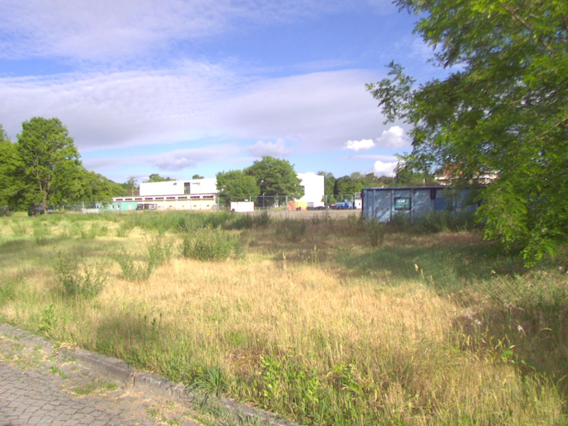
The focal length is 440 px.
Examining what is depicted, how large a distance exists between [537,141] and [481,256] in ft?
8.18

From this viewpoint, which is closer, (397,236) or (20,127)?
(397,236)

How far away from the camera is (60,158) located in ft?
155

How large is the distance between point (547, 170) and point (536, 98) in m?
2.02

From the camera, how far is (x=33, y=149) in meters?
46.1

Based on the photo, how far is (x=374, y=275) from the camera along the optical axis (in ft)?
27.1

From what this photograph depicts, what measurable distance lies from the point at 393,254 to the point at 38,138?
47.5 meters

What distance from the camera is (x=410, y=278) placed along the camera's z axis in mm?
7701

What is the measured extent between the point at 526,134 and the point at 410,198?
32.9ft

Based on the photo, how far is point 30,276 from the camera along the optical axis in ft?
29.9

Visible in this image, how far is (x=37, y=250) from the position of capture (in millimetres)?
15381

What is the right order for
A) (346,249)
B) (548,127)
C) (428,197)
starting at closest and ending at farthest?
(548,127), (346,249), (428,197)

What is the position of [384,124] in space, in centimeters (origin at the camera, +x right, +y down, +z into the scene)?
(195, -169, 877)

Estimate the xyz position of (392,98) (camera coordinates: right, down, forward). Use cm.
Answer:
(209, -216, 870)

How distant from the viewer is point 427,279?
24.2ft

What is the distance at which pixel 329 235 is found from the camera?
53.6ft

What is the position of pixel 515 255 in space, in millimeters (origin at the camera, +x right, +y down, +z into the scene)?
(3942, 705, 7919)

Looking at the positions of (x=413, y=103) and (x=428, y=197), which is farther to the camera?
(x=428, y=197)

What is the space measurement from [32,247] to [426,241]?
44.4ft

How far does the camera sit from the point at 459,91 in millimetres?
8890

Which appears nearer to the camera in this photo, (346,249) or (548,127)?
(548,127)

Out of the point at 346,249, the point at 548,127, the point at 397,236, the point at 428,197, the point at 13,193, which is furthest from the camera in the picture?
the point at 13,193

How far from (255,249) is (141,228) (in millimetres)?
12019
